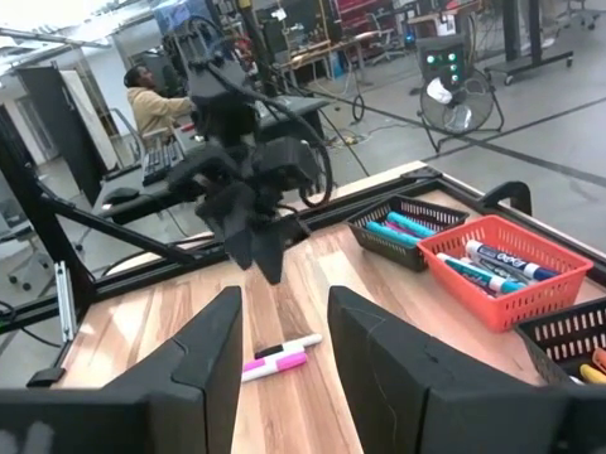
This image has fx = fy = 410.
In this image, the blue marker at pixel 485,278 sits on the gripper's right.
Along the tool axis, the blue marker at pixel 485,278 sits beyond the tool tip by 32.5 centimetres.
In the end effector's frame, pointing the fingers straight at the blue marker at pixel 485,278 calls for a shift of 26.4 centimetres right and 16.3 centimetres down.
